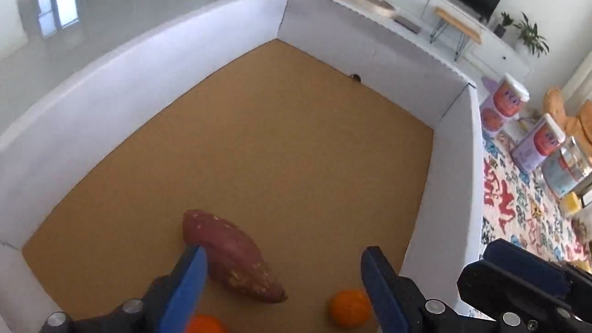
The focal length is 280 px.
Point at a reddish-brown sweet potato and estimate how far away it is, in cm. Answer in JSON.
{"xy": [238, 266], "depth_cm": 17.7}
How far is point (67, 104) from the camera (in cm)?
15.4
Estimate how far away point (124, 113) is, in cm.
22.5
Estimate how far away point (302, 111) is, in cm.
32.5
